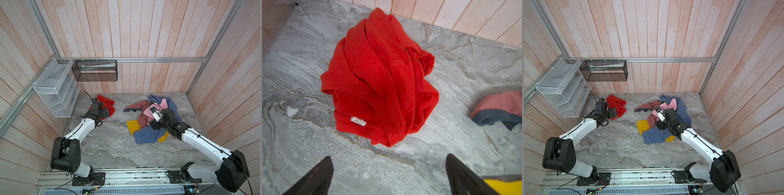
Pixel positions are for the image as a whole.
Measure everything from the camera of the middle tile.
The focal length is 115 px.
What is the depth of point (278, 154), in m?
0.194
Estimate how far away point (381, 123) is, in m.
0.205
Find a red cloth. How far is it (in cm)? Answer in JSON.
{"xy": [379, 75], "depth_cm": 18.3}
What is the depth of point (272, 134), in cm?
20.3
